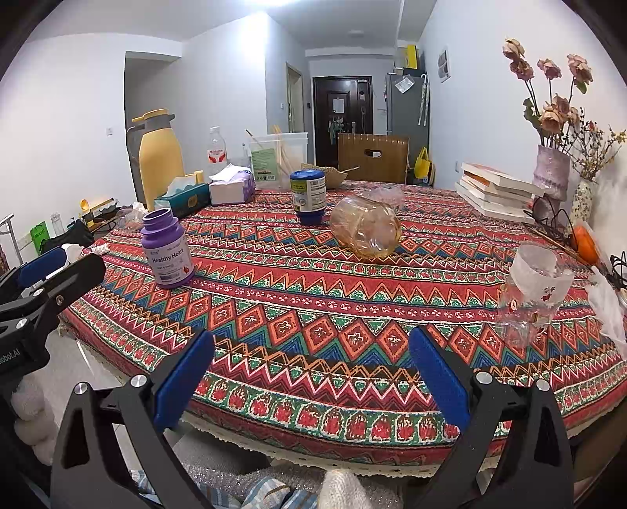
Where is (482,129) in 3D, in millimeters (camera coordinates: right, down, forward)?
(1100, -839, 1096)

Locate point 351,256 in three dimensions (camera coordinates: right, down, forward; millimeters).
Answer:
(58, -5, 349)

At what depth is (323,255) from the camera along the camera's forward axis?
1.157 feet

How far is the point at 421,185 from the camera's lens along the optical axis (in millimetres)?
2466

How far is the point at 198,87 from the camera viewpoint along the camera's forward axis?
235.6 cm

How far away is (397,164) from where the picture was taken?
117.1 cm

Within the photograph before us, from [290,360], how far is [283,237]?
0.253 meters

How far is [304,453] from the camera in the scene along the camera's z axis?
0.137m

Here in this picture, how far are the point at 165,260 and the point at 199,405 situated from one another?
0.615 feet

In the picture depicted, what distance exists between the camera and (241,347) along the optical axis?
20.7cm

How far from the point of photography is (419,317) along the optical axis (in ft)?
0.753

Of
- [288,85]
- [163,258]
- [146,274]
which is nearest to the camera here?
[163,258]

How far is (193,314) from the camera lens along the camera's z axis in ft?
0.807

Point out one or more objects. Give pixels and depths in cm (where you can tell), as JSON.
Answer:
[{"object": "white wrap", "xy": [528, 290]}, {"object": "blue-lidded jar", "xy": [308, 195], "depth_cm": 41.0}, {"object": "amber see-through cup", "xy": [364, 227]}, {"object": "patterned tablecloth", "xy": [313, 297], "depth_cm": 26.9}]

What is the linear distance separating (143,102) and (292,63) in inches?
99.02

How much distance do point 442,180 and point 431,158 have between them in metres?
0.568

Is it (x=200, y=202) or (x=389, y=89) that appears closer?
(x=200, y=202)

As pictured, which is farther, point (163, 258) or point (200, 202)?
point (200, 202)
